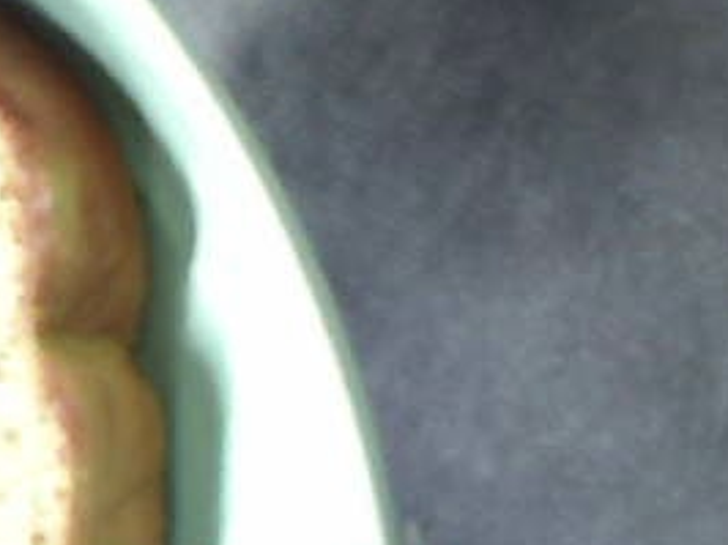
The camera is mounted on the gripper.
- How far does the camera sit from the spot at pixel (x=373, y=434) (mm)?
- 117 mm.
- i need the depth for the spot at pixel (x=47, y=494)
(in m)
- 0.150 m.
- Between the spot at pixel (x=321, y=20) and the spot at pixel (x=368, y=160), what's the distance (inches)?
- 1.4 in.
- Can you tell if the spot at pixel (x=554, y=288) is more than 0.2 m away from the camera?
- Yes.
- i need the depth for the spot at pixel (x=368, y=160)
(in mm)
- 269 mm.
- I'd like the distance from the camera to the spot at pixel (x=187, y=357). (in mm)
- 159 mm.
